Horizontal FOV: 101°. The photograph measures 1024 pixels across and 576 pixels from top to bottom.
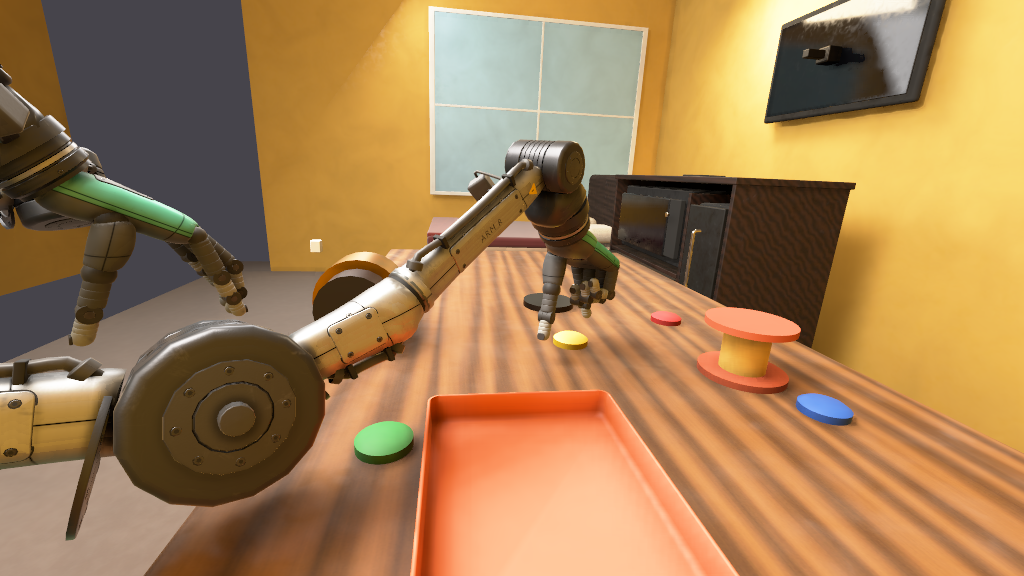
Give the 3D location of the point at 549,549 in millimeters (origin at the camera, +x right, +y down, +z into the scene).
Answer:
(23, 162, 261)

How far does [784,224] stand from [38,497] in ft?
9.283

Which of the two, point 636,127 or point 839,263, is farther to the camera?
point 636,127

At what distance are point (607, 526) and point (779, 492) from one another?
0.148 metres

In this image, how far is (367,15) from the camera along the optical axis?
3.691 meters

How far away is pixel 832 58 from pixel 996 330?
149.2cm

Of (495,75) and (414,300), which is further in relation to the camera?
(495,75)

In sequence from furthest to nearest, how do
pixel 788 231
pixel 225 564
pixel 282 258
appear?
pixel 282 258 → pixel 788 231 → pixel 225 564

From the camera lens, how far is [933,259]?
6.120 ft

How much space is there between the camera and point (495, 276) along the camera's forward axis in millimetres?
956

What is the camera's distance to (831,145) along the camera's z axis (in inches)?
93.19

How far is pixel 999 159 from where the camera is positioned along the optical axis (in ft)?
5.388

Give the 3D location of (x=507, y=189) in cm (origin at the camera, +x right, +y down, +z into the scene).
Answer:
(-0.4, -8.8, 37.7)

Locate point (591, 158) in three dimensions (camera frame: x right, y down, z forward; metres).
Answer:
(0.798, -1.300, 4.233)

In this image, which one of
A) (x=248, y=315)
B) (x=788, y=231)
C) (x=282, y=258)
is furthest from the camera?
(x=282, y=258)

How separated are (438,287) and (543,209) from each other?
0.512 feet

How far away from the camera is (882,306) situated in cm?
208.5

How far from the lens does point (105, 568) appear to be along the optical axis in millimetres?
1088

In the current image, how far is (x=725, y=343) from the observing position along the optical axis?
51.0 cm

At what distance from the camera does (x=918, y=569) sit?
0.861 ft

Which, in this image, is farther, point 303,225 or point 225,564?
point 303,225

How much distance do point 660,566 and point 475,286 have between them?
657 millimetres

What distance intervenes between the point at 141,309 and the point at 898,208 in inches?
179.71
